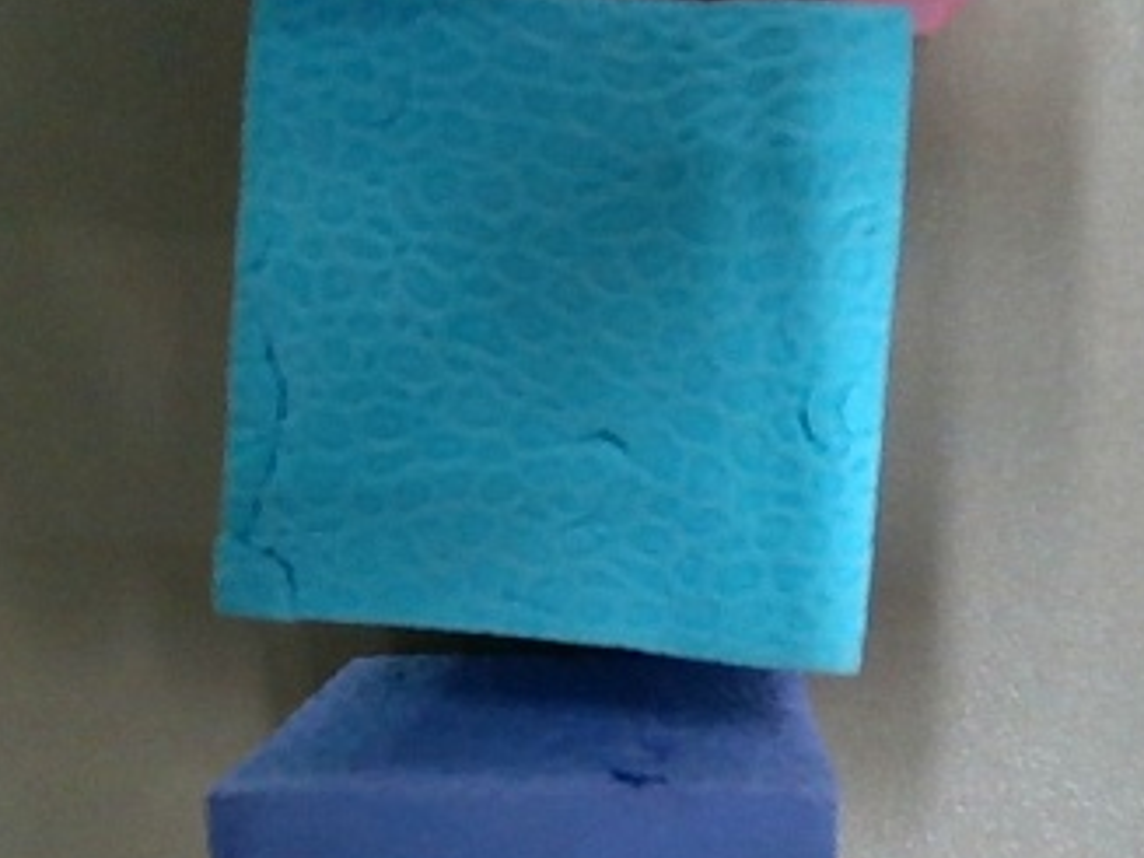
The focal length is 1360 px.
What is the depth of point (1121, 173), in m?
0.17
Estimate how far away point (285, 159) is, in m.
0.12
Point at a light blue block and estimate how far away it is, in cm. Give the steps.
Pixel: (565, 271)
Edge pixels: (237, 294), (886, 341)
Span in pixels = √((886 − 237)² + (341 − 294)²) = 651 px
True span ≈ 5.7 cm
Distance = focal length × true span / span in pixels = 1360 × 5.7 / 651 = 11.9 cm
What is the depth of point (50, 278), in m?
0.19
